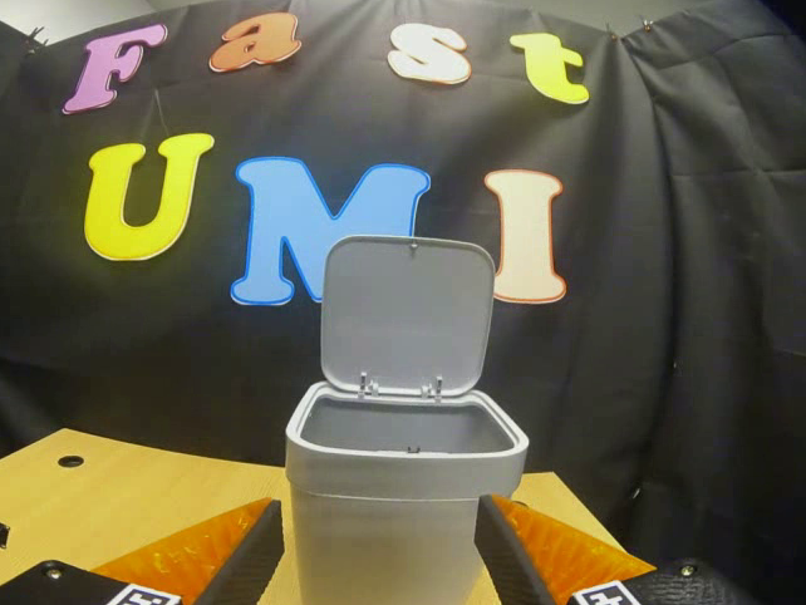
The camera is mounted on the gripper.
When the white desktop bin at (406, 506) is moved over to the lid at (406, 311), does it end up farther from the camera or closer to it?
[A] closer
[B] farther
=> B
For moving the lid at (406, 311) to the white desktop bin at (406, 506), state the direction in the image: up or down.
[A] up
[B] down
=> B
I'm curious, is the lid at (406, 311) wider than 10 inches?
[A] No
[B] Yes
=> A
